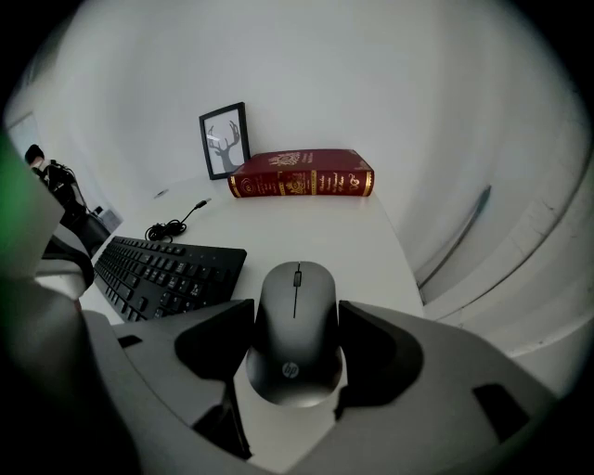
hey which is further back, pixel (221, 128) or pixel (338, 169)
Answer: Farther: pixel (221, 128)
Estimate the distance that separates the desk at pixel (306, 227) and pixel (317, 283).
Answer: I'd say 103 millimetres.
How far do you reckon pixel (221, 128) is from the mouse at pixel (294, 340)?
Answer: I get 474 millimetres.
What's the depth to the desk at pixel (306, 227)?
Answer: Roughly 191 millimetres from the viewpoint.
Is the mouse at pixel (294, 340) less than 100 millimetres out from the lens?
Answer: yes
